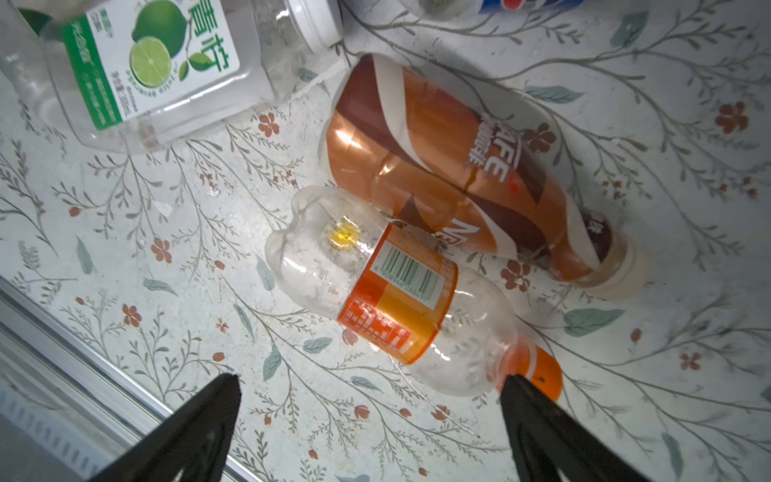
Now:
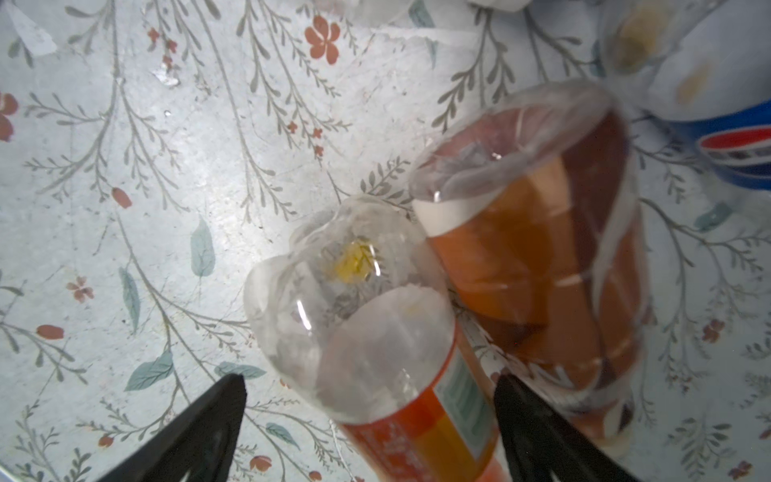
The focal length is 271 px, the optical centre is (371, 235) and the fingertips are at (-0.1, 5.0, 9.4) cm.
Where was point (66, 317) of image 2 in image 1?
[222, 345]
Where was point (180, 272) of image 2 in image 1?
[260, 293]
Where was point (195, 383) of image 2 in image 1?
[296, 362]
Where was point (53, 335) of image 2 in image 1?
[220, 358]
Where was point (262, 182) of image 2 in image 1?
[275, 218]
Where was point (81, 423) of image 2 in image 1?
[251, 411]
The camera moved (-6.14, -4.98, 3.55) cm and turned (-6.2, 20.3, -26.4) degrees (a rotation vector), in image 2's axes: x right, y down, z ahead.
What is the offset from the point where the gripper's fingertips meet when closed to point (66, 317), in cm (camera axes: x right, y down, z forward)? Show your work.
Same point in image 1: (222, 345)
Lens distortion: small
Corrected for the turn = (222, 345) rotated by (6.2, -20.3, 26.4) degrees = (25, 218)
Parallax in y = 218 − 317 = -99 px
Pixels from centre = 218 − 235 = -17 px
Depth = (focal length × move down − pixels from centre × move ahead) / parallax = (271 × (-4.98) − (-17) × 3.55) / (-99) = (-1349.58 − (-60.35)) / (-99) = -1289.23 / (-99) = 13.0 cm
Right of the camera ≈ -14.7 cm
Down from the camera ≈ 3.7 cm
Offset = (right, down, depth) − fingertips = (-14.7, 3.7, 13.0) − (-0.1, 5.0, 9.4) = (-14.6, -1.3, 3.6) cm
Between the fingers? no
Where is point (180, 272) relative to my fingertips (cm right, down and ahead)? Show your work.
Same point in image 1: (260, 293)
Lens distortion: small
Corrected for the turn = (260, 293) rotated by (6.2, -20.3, 26.4) degrees = (114, 180)
Parallax in y = 180 − 272 = -92 px
Pixels from centre = 180 − 235 = -55 px
Depth = (focal length × move down − pixels from centre × move ahead) / parallax = (271 × (-4.98) − (-55) × 3.55) / (-92) = (-1349.58 − (-195.25)) / (-92) = -1154.33 / (-92) = 12.5 cm
Right of the camera = (x − centre x) × depth / focal length = (180 − 371) × 12.5 / 271 = -8.8 cm
Down from the camera = (y − centre y) × depth / focal length = (272 − 235) × 12.5 / 271 = 1.7 cm
Offset = (right, down, depth) − fingertips = (-8.8, 1.7, 12.5) − (-0.1, 5.0, 9.4) = (-8.7, -3.3, 3.1) cm
Between the fingers? no
